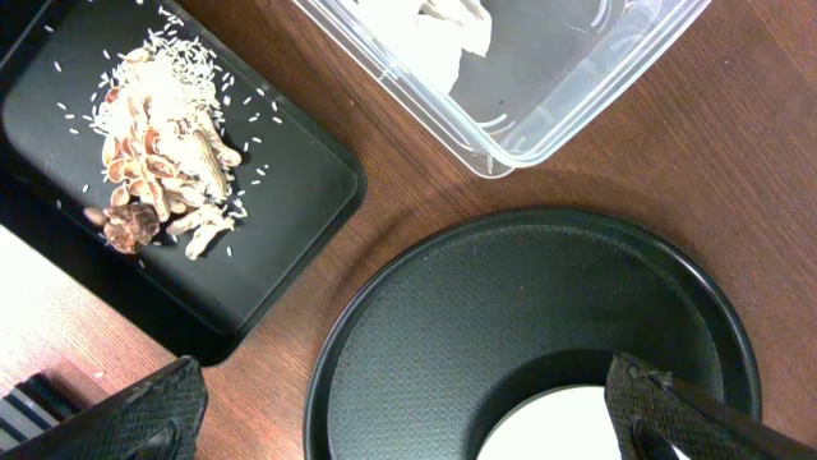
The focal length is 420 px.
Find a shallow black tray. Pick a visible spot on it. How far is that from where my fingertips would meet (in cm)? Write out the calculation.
Where the fingertips would meet: at (406, 378), depth ≈ 9.5 cm
Shallow black tray: at (197, 302), depth ≈ 32.2 cm
Forward = object depth − fingertip depth = 32.2 − 9.5 = 22.7 cm
Right of the fingertips ≈ -16.5 cm
Down from the fingertips ≈ 2.1 cm
Distance = √(forward² + right² + down²) = √(22.7² + (-16.5)² + 2.1²) = 28.1 cm
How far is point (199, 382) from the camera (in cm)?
9.4
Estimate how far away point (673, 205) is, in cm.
32.8
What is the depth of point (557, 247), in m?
0.32
